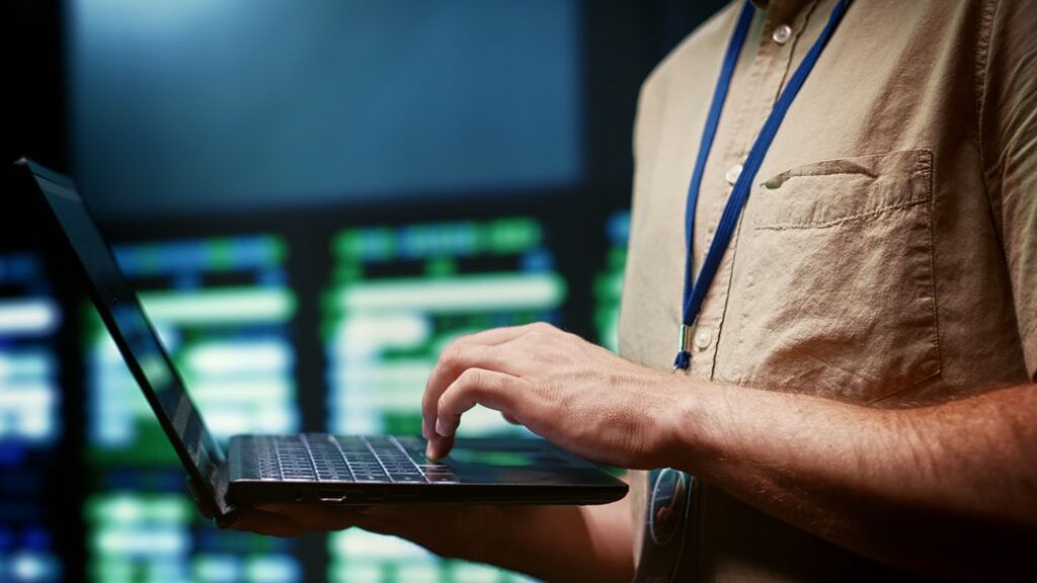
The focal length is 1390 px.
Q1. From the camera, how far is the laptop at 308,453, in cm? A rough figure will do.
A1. 82

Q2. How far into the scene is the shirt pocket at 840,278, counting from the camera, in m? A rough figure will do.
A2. 0.72

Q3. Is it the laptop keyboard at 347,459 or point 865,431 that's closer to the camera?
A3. point 865,431

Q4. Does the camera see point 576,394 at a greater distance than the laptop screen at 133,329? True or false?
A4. False.

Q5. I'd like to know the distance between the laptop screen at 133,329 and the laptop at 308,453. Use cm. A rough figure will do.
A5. 13

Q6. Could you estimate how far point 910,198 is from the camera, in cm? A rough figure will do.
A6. 71

